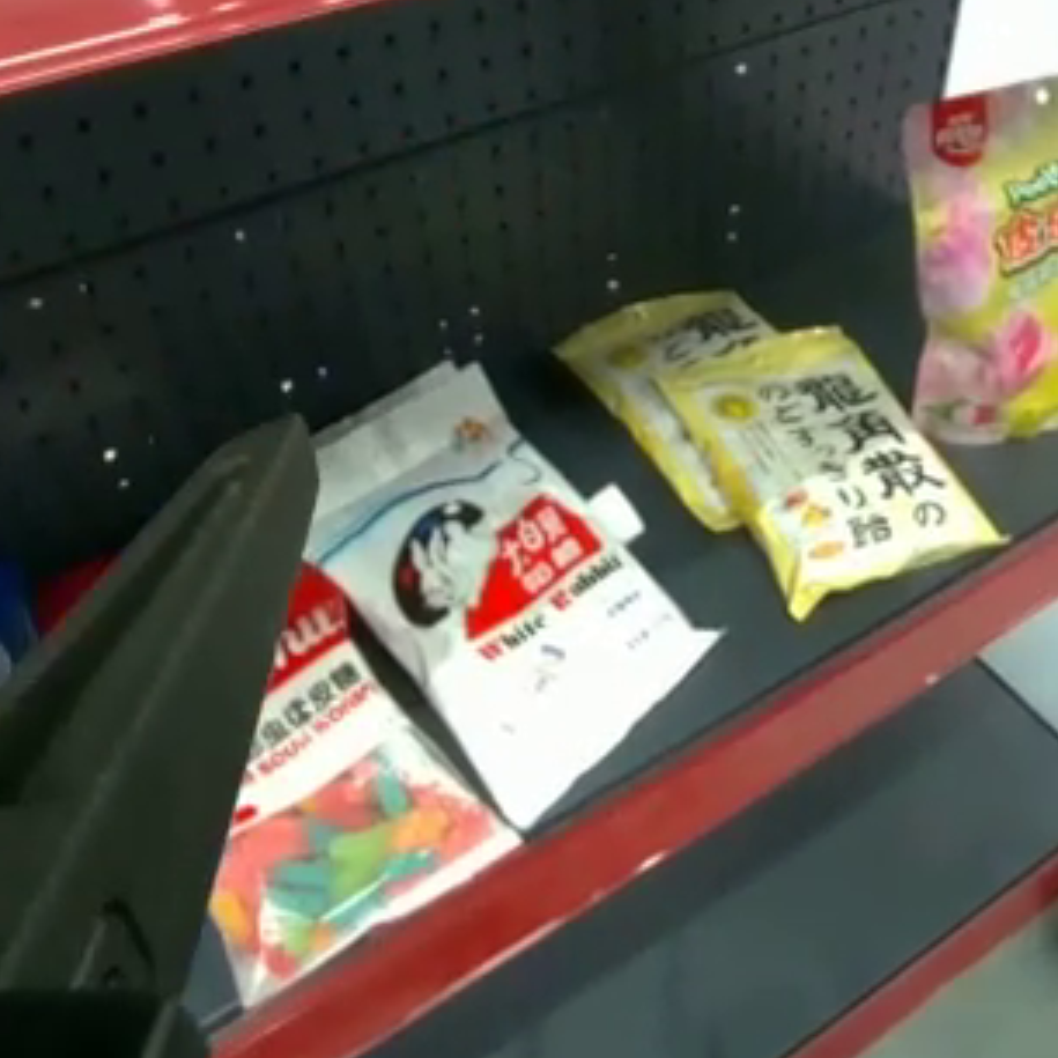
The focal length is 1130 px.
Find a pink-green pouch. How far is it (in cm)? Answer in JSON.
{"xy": [1052, 216], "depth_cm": 58.9}
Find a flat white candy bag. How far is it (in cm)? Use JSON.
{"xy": [504, 577], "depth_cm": 53.4}
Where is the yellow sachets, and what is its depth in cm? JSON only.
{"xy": [834, 463], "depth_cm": 60.9}
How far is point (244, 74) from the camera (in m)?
0.51
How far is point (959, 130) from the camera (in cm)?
56.4
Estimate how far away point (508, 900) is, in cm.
48.7
